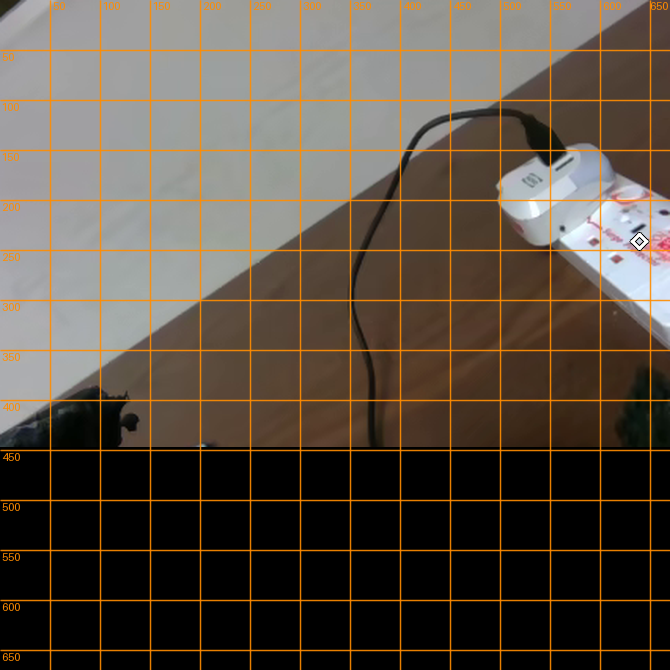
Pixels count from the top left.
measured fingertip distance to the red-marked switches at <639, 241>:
244mm
